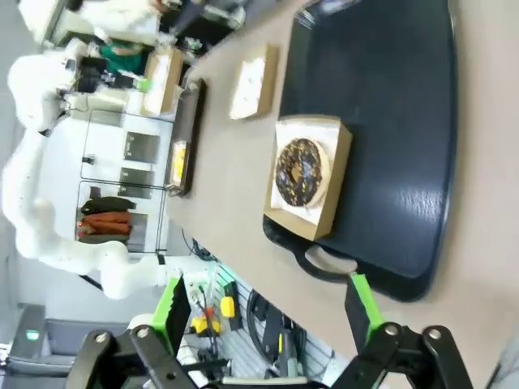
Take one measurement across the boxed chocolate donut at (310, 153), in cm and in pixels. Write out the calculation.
Actual span ≈ 15.4 cm
Edges: (298, 234), (316, 116)
Span in pixels = √((316 − 298)² + (234 − 116)²) = 119 px
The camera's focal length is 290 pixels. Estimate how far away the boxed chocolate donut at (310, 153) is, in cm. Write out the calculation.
Depth = focal length × actual span ÷ span in pixels = 290 × 15.4 ÷ 119 = 37.5 cm
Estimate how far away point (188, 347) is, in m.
1.080
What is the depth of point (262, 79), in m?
0.521
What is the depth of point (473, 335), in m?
0.196
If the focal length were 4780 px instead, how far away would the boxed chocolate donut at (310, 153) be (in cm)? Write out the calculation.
Depth = focal length × actual span ÷ span in pixels = 4780 × 15.4 ÷ 119 = 618.6 cm
